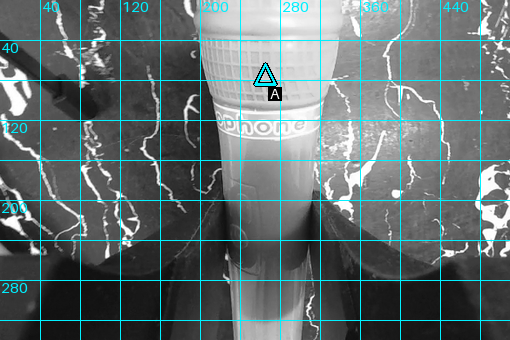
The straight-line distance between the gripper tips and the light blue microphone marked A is 7 cm.
